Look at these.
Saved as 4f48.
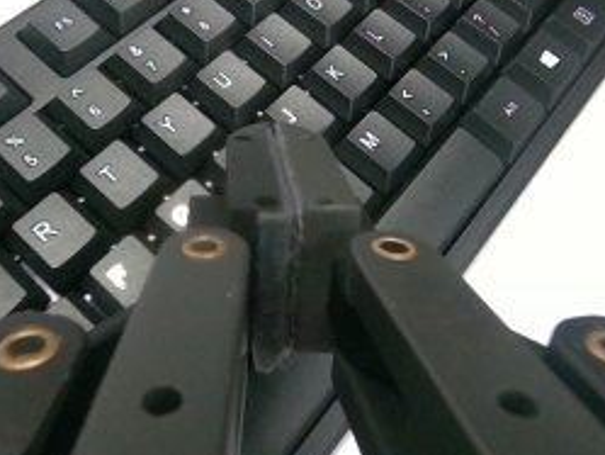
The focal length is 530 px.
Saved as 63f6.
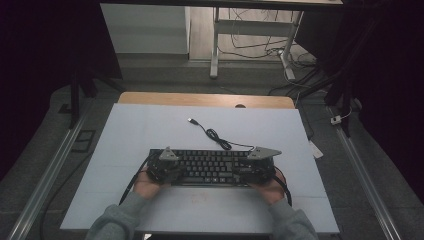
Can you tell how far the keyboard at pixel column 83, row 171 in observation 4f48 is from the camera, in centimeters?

11.3

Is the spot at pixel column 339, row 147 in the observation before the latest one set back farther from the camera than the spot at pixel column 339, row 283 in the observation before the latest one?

Yep.

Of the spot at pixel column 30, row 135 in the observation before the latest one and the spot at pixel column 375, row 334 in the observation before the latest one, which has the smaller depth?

spot at pixel column 375, row 334 in the observation before the latest one

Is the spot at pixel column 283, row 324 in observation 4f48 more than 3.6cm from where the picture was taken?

Yep.

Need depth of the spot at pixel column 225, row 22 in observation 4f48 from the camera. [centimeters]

13.7

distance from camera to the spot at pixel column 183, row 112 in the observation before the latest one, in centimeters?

12.4

